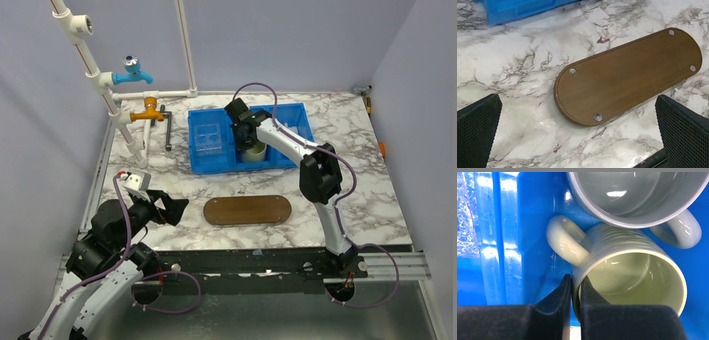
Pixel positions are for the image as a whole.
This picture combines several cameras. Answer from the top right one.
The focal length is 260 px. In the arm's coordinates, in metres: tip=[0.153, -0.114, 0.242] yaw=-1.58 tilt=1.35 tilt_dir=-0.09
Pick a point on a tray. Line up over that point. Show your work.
Tray: at (577, 100)
Where the gripper would land: (527, 154)
Gap right in the picture ≈ 0.060 m
Gap up in the picture ≈ 0.075 m
Picture right, in the arm's axes = (cos(yaw), sin(yaw)) = (cos(-1.58), sin(-1.58)) = (-0.009, -1.000)
Picture up, in the arm's axes = (-sin(yaw), cos(yaw)) = (1.000, -0.009)
Move = gap right × picture right + gap up × picture up = 0.060 × (-0.009, -1.000) + 0.075 × (1.000, -0.009) = (0.074, -0.061) m
New position = tip + move = (0.153, -0.114) + (0.074, -0.061) = (0.227, -0.175) m
Length of the move = √(0.074² + (-0.061)²) = 0.096 m
Lined up before the move (within 0.02 m)? 0.096 ≥ 0.02, so no
